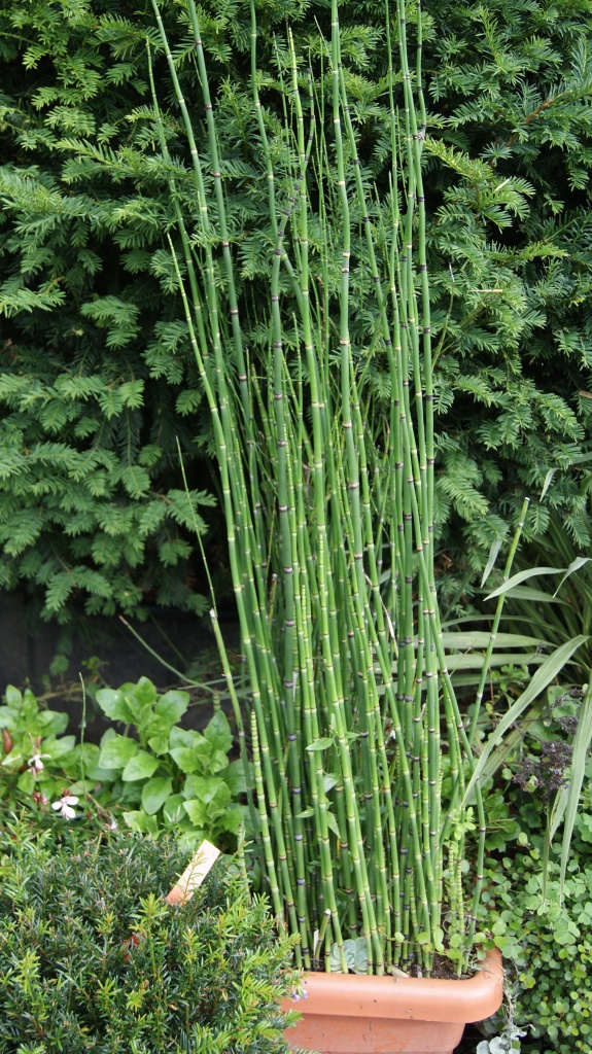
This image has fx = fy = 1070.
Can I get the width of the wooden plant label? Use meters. Approximately 0.02m
